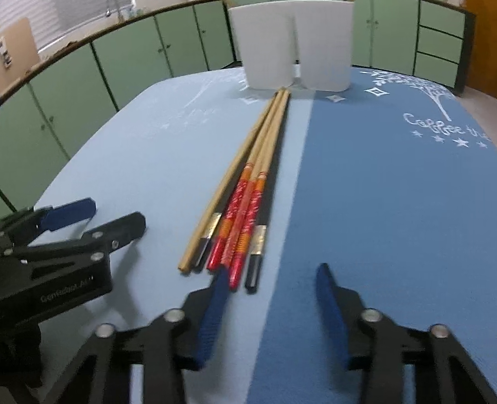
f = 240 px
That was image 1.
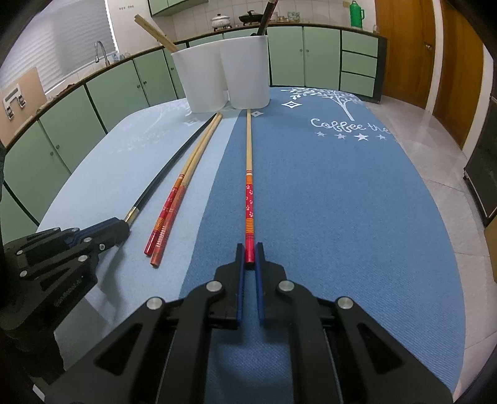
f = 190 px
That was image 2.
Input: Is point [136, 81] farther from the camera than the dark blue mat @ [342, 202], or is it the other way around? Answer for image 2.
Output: point [136, 81]
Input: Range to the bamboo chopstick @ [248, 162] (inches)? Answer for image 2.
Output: 7.2
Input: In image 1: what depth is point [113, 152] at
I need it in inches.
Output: 10.7
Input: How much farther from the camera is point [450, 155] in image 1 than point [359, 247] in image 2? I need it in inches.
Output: 1.8
